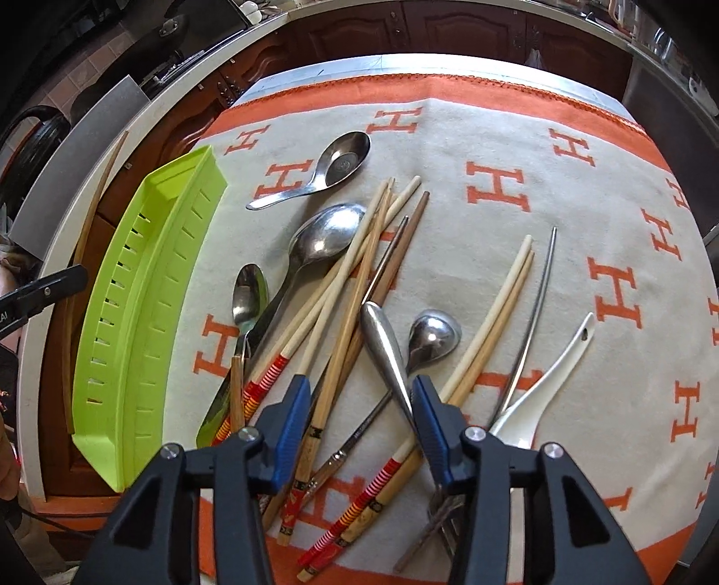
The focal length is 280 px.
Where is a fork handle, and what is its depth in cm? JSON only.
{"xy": [386, 346], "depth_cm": 14.0}
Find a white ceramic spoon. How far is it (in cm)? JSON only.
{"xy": [552, 373], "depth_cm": 11.6}
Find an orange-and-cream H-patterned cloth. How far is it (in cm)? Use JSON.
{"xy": [494, 179], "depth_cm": 16.8}
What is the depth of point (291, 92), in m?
0.285
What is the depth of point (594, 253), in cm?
13.3
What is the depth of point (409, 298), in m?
0.152
